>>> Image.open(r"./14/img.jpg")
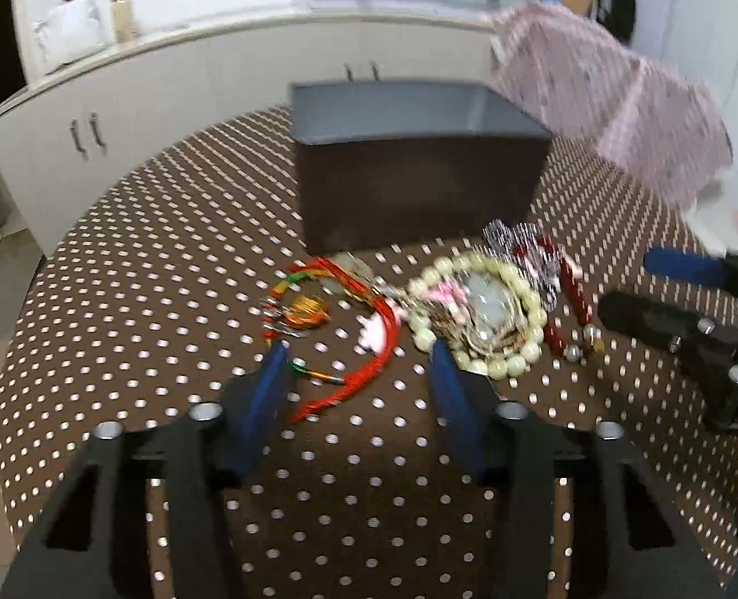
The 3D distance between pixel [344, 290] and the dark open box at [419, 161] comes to 71 millimetres.
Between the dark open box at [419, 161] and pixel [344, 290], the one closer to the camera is the dark open box at [419, 161].
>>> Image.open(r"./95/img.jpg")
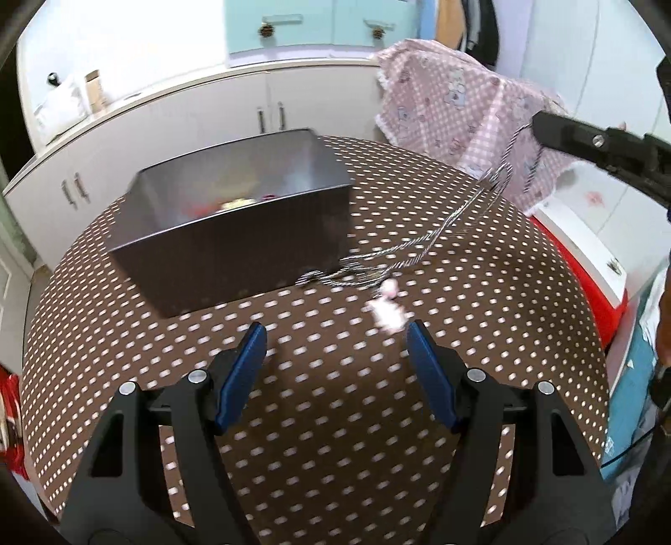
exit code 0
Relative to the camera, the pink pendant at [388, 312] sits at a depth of 158 millimetres.
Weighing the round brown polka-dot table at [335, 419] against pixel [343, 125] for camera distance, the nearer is the round brown polka-dot table at [335, 419].
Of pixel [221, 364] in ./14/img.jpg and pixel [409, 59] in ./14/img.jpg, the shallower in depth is pixel [221, 364] in ./14/img.jpg.
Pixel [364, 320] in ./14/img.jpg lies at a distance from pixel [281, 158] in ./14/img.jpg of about 161 millimetres.
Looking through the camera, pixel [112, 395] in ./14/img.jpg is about 123 millimetres away.
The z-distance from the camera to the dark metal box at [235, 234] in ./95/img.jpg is 122 millimetres.
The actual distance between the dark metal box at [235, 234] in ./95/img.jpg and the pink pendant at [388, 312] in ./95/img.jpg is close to 100 millimetres.
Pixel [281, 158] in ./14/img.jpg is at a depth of 247 millimetres.
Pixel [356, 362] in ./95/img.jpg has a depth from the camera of 135 millimetres.
